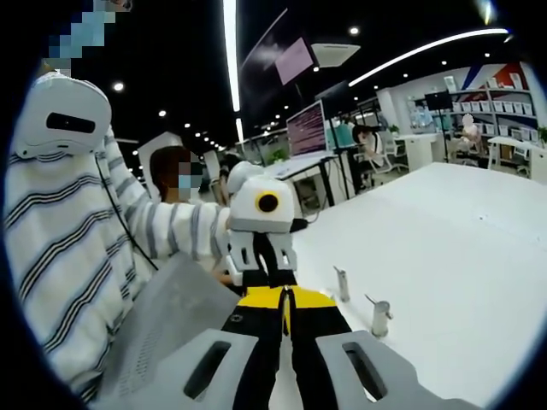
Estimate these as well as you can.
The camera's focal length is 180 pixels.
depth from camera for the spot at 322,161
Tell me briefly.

I'd say 2.3 feet.

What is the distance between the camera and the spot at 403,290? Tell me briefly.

About 0.7 feet.

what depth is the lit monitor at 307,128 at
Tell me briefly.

2.6 feet from the camera.

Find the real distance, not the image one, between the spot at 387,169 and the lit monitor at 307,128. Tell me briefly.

The distance is about 6.2 feet.

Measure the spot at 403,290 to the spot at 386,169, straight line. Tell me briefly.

It's about 7.8 feet.

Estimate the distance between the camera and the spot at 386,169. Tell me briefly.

Estimated at 7.0 feet.

